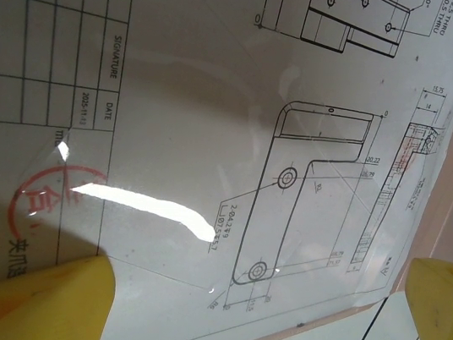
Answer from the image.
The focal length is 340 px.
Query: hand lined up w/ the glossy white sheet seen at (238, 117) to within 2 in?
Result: Yes
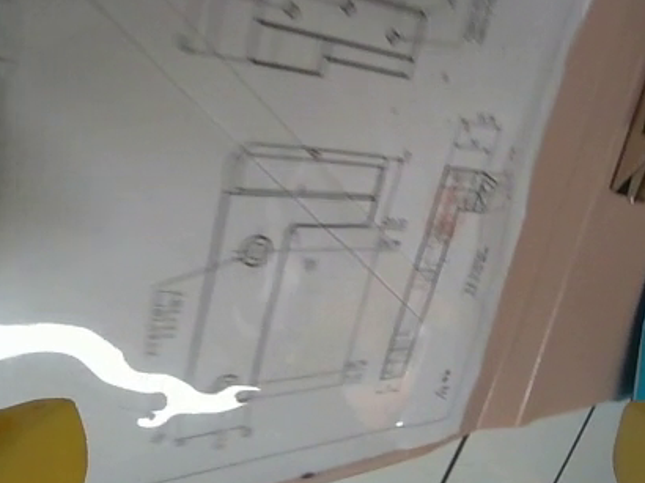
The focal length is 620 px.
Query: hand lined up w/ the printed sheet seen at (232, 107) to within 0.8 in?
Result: No
